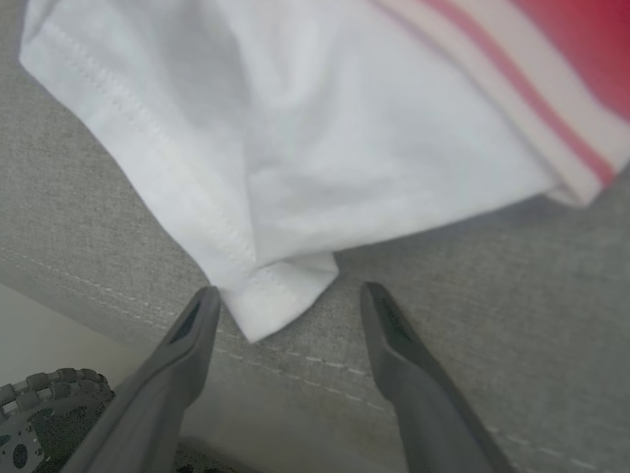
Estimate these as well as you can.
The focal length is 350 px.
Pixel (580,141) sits 0.070 m from the camera.
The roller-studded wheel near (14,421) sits 0.304 m from the camera.
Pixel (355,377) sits 0.095 m from the camera.
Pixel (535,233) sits 0.077 m from the camera.
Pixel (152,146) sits 0.105 m from the camera.
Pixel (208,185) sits 0.101 m from the camera.
